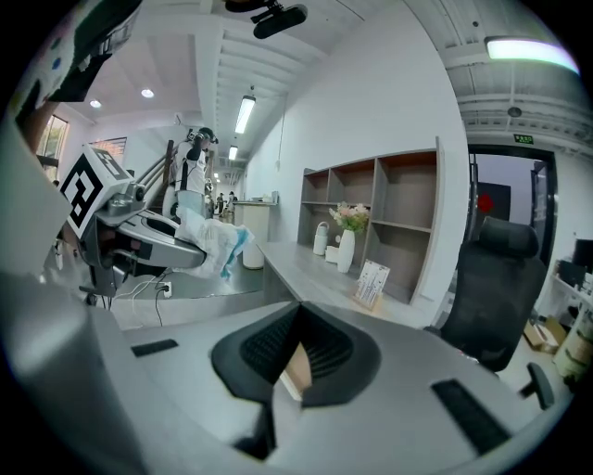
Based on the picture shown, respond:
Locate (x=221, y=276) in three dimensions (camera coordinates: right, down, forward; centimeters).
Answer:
(-10.2, 5.4, 16.5)

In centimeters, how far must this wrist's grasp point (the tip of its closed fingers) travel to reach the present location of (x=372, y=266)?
40.6

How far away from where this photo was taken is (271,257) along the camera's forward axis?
2.552 feet

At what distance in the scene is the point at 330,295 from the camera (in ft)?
1.517

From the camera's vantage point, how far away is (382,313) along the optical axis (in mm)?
368

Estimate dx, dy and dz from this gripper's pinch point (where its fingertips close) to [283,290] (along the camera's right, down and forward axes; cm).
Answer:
(-13.1, 41.6, 101.2)

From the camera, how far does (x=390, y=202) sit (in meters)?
0.579

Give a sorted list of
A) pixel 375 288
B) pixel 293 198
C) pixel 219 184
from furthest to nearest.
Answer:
pixel 219 184 → pixel 293 198 → pixel 375 288

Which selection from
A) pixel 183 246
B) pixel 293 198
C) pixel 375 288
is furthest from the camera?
pixel 293 198

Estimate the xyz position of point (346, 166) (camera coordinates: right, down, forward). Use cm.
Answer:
(25.1, -36.9, 69.0)

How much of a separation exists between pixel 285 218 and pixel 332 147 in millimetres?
938

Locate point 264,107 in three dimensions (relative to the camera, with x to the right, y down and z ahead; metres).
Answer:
(-0.674, -2.461, 2.094)

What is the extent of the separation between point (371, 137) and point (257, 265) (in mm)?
1525

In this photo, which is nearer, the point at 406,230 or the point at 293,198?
the point at 406,230

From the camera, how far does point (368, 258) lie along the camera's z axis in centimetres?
60.0

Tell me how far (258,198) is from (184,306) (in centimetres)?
160.9

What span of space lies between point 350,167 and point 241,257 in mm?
1692

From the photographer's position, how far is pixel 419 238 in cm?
47.2

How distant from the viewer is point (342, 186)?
824mm

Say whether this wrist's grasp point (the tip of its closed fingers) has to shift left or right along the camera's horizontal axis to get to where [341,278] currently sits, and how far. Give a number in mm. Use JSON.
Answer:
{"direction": "right", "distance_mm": 194}

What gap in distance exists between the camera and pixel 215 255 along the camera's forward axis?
0.155 m

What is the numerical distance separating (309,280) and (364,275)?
22.3 centimetres

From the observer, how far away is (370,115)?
2.005ft

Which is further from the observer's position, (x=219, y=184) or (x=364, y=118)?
(x=219, y=184)

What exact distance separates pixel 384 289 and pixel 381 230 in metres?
0.271

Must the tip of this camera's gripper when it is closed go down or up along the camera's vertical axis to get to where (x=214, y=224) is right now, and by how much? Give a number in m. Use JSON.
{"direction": "up", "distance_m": 0.065}

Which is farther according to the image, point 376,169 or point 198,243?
point 376,169
